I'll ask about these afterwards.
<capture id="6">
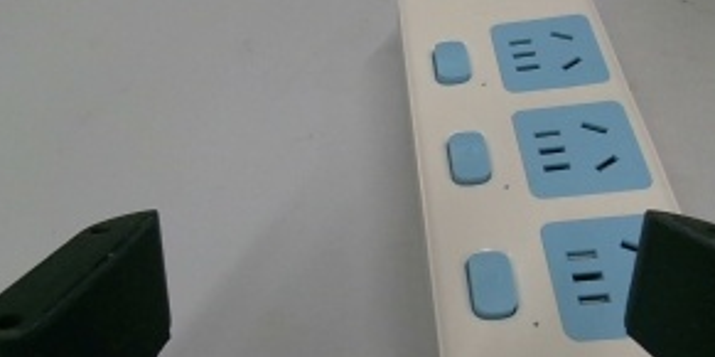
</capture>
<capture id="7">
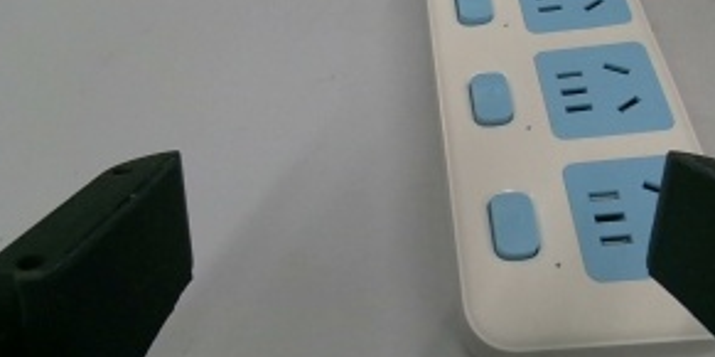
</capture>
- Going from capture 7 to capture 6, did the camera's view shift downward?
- No
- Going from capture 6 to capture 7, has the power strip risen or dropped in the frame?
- Risen
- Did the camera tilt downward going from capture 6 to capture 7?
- Yes
